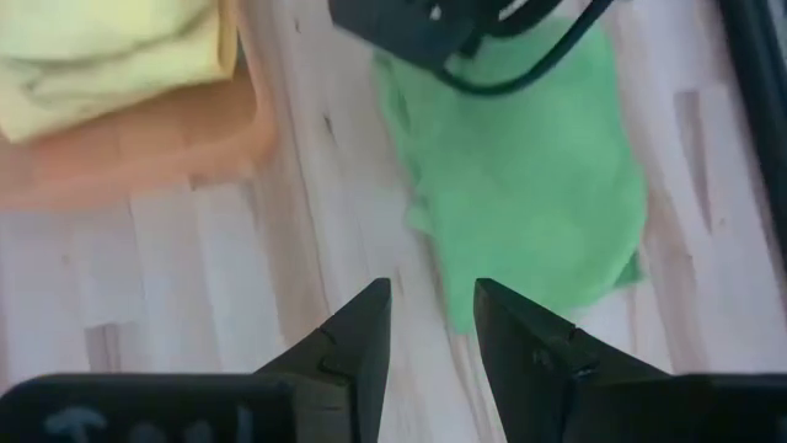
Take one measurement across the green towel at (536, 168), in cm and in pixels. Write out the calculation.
Real size ≈ 15.9 cm
Opposite edges: (415, 197), (628, 147)
Size in the image = √((628 − 415)² + (197 − 147)²) = 219 px
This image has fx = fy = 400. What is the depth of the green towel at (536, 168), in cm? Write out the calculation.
Distance = focal length × real size / size in the image = 400 × 15.9 / 219 = 29.0 cm
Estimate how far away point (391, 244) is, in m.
0.279
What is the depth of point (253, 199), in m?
0.278
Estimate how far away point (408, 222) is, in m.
0.280
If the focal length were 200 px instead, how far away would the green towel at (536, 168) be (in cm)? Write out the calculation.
Distance = focal length × real size / size in the image = 200 × 15.9 / 219 = 14.5 cm
